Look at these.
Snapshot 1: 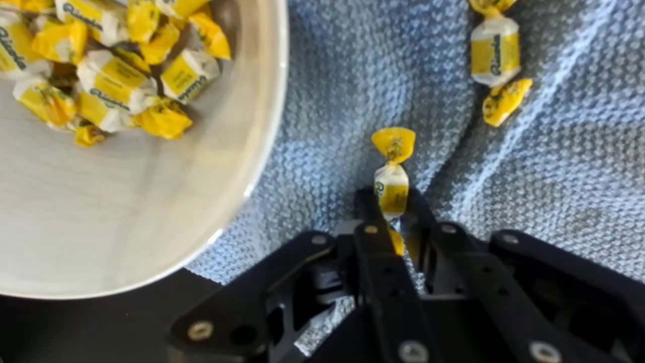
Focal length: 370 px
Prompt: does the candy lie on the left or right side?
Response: left

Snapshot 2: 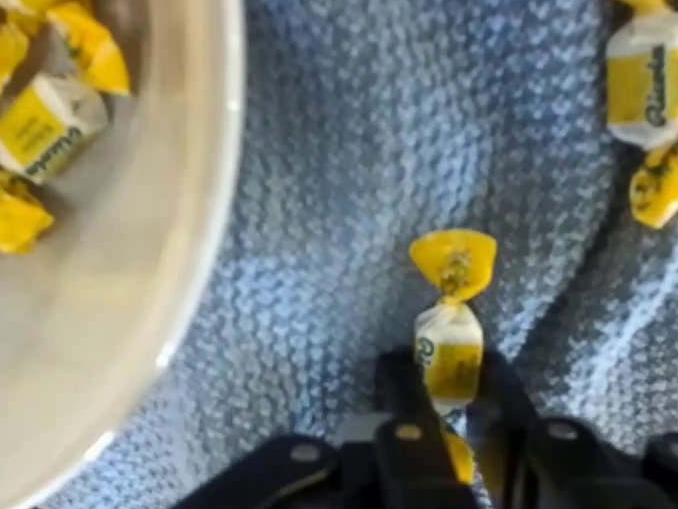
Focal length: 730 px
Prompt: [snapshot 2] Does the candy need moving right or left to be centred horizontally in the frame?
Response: right

